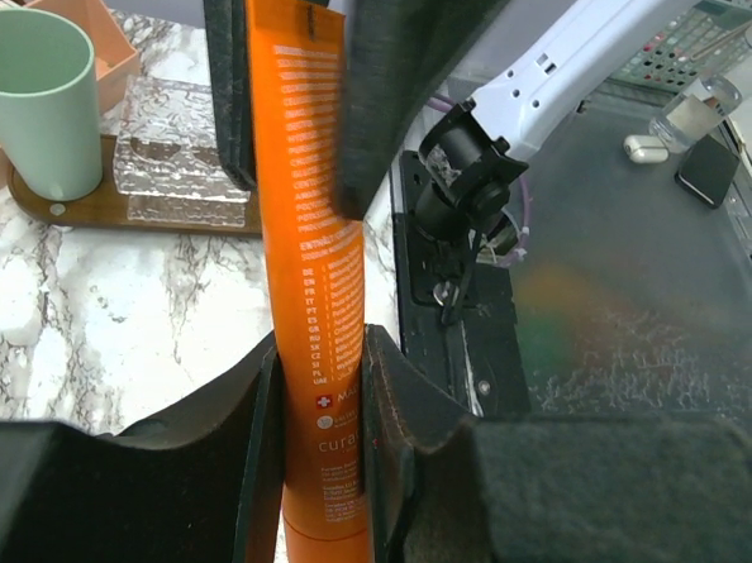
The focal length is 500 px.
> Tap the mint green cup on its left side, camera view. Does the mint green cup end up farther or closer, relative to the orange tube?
closer
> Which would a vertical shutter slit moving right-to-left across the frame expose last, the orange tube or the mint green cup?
the mint green cup
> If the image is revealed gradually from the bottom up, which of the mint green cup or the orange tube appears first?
the orange tube
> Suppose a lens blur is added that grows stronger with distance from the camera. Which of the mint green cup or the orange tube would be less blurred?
the orange tube
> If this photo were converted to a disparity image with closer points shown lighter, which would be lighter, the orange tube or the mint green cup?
the orange tube
